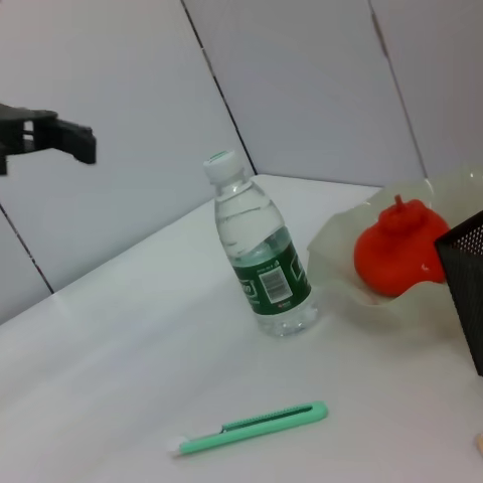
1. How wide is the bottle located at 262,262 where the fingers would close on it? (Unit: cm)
Around 5.9 cm
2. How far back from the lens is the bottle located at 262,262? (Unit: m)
Around 0.534 m
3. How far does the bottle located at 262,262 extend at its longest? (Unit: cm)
Around 18.0 cm
